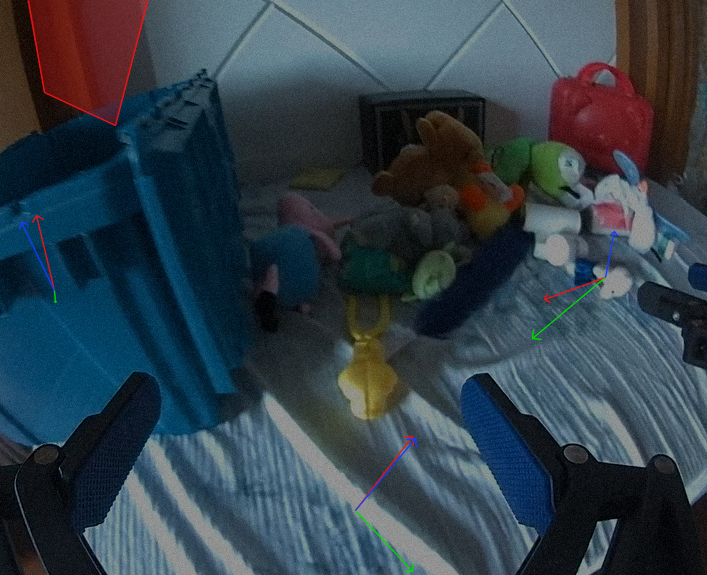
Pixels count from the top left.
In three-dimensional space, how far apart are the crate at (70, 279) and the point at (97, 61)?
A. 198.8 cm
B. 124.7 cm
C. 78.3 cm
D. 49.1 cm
C. 78.3 cm
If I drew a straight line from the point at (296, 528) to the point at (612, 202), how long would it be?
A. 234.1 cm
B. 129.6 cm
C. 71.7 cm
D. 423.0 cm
C. 71.7 cm
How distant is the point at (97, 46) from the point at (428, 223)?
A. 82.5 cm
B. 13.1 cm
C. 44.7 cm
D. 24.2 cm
A. 82.5 cm
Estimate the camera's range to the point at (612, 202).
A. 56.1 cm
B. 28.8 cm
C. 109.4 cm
A. 56.1 cm
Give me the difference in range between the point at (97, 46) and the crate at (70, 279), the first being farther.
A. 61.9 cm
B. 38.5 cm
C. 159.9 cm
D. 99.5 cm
B. 38.5 cm
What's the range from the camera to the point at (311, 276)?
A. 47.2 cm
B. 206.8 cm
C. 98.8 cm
A. 47.2 cm
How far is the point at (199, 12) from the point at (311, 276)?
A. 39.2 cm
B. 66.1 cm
B. 66.1 cm
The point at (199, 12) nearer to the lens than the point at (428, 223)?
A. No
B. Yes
A. No
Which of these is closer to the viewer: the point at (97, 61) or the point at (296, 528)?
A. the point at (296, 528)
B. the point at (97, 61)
A. the point at (296, 528)
